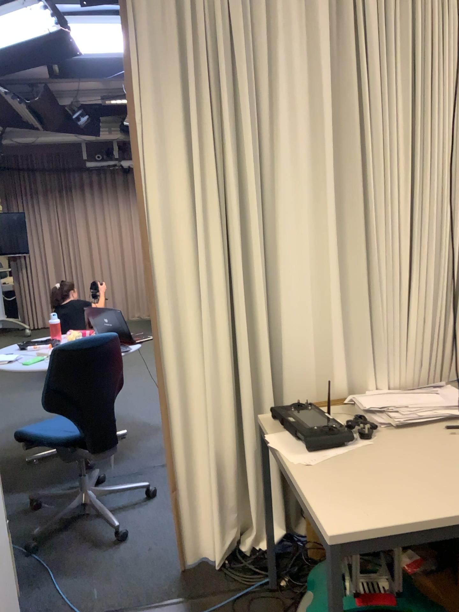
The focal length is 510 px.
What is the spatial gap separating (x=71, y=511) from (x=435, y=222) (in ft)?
7.52

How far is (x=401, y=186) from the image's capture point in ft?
6.93

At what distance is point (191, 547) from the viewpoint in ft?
7.36

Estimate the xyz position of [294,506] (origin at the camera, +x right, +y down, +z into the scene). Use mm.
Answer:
(279, 889, 2250)

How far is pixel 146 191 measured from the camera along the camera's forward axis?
6.47 feet

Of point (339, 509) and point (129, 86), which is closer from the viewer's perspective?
point (339, 509)

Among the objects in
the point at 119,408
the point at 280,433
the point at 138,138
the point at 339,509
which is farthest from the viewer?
the point at 119,408

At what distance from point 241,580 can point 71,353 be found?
1.23m

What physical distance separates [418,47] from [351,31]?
280 millimetres

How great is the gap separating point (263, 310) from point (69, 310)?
1.91 meters

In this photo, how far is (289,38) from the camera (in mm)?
1979

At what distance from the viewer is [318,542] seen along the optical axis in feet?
5.47

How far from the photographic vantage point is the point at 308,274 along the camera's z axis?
2152mm

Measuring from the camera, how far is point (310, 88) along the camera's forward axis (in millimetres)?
2037

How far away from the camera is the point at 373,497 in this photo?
135 cm

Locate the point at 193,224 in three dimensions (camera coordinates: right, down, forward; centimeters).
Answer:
(-14, -31, 201)

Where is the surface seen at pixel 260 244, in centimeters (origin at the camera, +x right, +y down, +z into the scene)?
(12, -25, 210)

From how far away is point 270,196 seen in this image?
2078mm

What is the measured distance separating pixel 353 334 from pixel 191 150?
1.04 meters

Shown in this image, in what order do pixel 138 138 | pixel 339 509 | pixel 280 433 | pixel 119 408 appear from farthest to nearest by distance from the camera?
pixel 119 408 > pixel 138 138 > pixel 280 433 > pixel 339 509

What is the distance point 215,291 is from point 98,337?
2.49 feet

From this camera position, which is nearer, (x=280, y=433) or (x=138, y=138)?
(x=280, y=433)

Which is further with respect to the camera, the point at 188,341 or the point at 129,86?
the point at 188,341
